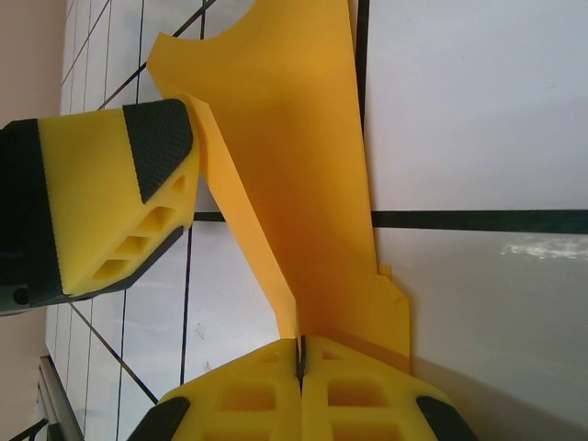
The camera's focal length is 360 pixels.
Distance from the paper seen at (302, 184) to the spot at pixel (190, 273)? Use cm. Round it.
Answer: 9
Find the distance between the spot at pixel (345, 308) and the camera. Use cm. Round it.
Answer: 9
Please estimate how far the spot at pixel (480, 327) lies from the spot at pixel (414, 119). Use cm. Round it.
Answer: 5
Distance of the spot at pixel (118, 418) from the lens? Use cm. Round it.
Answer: 25
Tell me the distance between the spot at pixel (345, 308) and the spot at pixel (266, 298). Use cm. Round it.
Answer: 4
